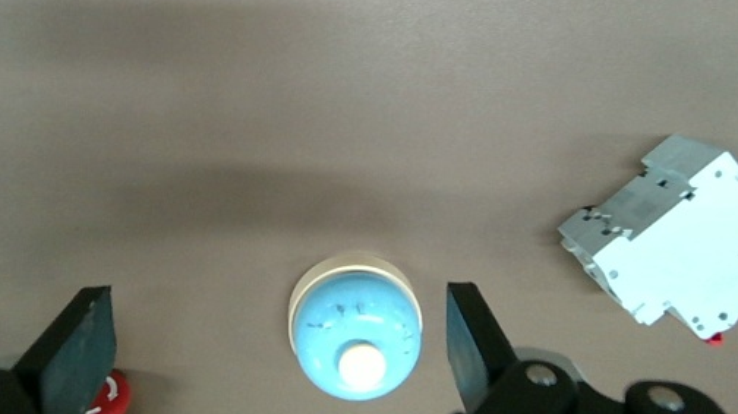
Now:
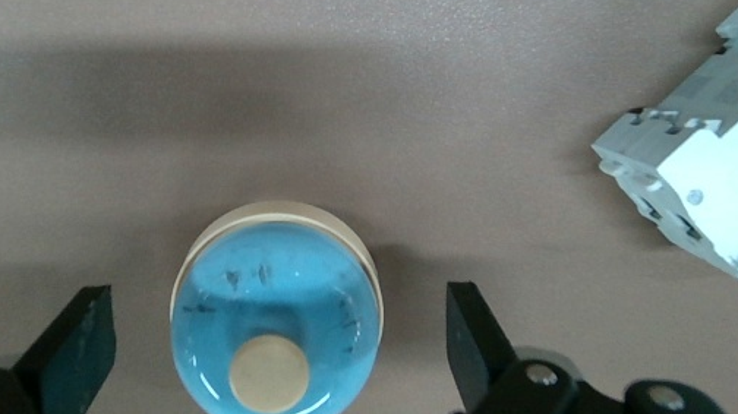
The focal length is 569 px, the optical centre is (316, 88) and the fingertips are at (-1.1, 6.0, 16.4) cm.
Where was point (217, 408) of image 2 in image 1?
[327, 384]
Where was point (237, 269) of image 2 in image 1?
[343, 303]
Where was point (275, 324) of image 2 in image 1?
[365, 336]
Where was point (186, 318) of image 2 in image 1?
[310, 330]
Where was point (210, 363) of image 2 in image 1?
[325, 357]
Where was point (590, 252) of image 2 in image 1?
[552, 293]
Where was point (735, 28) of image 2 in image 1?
[652, 163]
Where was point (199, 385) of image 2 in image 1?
[318, 370]
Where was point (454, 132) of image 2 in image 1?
[469, 215]
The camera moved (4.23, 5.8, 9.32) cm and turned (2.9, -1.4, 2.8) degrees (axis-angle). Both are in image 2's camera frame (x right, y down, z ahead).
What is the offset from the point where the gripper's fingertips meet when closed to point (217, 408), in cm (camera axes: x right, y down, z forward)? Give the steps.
Same point in image 1: (327, 384)
Lens distortion: small
Corrected for the turn = (327, 384) rotated by (-2.9, 1.4, -2.8) degrees = (357, 421)
Shift in x = 357 - 217 = 140 px
Pixels from centre = 357 - 316 = 41 px
Depth = (focal length * move right - pixels from centre * move ahead) / shift = (569 * 4.23 - 41 * 9.32) / 140 = (2406.87 - 382.12) / 140 = 2024.75 / 140 = 14.5 cm
Right of the camera ≈ -2.6 cm
Down from the camera ≈ 8.3 cm
Offset = (right, down, depth) - fingertips = (-2.6, 8.3, 14.5) - (-1.1, 6.0, 16.4) = (-1.5, 2.3, -1.9) cm
Would the fingertips close on that exact spot? no
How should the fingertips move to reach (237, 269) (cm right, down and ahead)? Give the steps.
Same point in image 1: (343, 303)
Lens distortion: small
Corrected for the turn = (343, 303) rotated by (-2.9, 1.4, -2.8) degrees = (369, 335)
Shift in x = 369 - 237 = 132 px
Pixels from centre = 369 - 316 = 53 px
Depth = (focal length * move right - pixels from centre * move ahead) / shift = (569 * 4.23 - 53 * 9.32) / 132 = (2406.87 - 493.96) / 132 = 1912.91 / 132 = 14.5 cm
Right of the camera = (x - centre x) * depth / focal length = (237 - 316) * 14.5 / 569 = -2.0 cm
Down from the camera = (y - centre y) * depth / focal length = (269 - 88) * 14.5 / 569 = 4.6 cm
Offset = (right, down, depth) - fingertips = (-2.0, 4.6, 14.5) - (-1.1, 6.0, 16.4) = (-0.9, -1.4, -1.9) cm
Would the fingertips close on that exact spot? maybe
